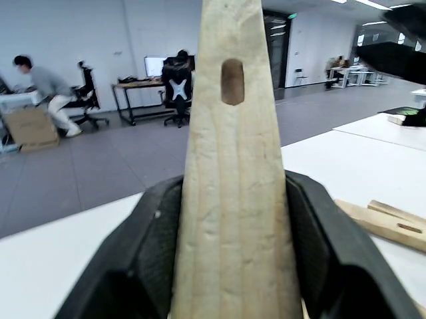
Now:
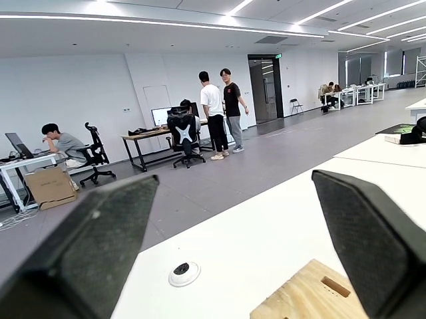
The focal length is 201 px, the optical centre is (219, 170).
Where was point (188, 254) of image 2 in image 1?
hidden
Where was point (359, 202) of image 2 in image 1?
on the gripper
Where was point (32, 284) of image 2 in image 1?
on the gripper
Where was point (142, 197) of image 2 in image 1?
on the gripper
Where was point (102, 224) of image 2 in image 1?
on the gripper
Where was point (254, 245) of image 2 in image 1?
hidden
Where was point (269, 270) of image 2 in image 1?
hidden
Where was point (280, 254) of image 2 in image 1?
hidden
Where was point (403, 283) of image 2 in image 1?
on the gripper
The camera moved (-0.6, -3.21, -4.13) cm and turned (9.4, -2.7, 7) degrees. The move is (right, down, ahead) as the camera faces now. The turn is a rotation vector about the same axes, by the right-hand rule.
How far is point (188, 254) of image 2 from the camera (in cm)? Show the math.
Same point in image 1: hidden, so can't triangulate
Depth ≈ 43.5 cm
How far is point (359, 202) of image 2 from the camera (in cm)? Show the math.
Same point in image 1: it moves with the camera, so can't triangulate
Depth ≈ 6.4 cm
